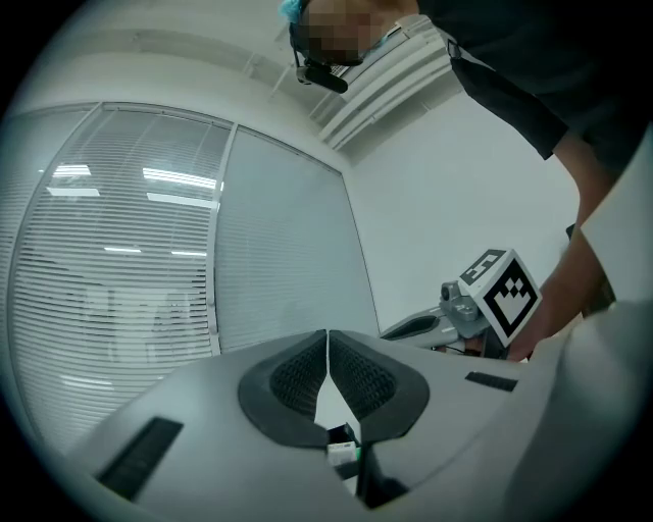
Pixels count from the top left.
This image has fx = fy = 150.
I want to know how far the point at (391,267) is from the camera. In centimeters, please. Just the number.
118
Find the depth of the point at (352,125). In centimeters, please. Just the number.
121
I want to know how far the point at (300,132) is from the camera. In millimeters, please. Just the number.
1101
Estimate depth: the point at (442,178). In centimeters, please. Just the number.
89
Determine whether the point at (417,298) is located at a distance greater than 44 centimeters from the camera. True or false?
true
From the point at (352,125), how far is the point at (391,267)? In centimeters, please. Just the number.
139
